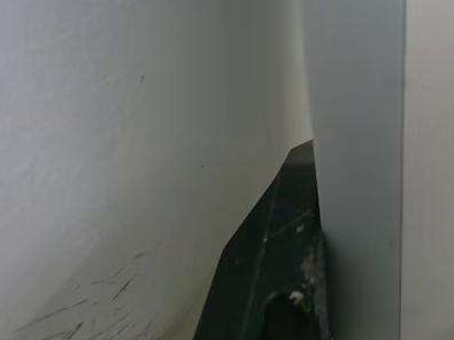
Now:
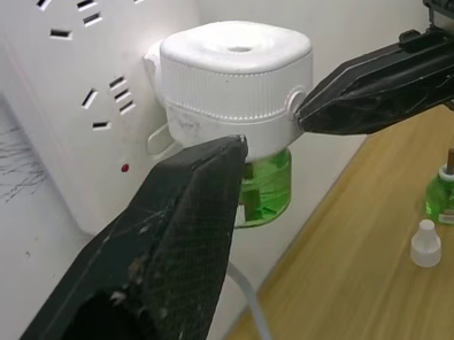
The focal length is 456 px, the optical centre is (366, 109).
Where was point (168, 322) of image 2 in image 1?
on the gripper
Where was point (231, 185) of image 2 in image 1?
on the gripper
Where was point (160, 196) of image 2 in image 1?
on the gripper
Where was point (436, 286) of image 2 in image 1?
out of view
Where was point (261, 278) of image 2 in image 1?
out of view
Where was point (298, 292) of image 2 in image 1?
out of view
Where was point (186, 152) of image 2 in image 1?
on the gripper
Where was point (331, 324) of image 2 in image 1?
out of view
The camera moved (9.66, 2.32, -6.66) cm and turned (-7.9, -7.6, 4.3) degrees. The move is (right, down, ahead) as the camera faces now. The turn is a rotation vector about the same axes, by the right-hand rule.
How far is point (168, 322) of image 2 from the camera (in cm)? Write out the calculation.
In image 1: it moves with the camera, so can't triangulate
Depth by eye ≈ 6.3 cm
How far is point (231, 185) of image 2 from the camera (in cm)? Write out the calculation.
In image 1: it moves with the camera, so can't triangulate
Depth by eye ≈ 9.1 cm
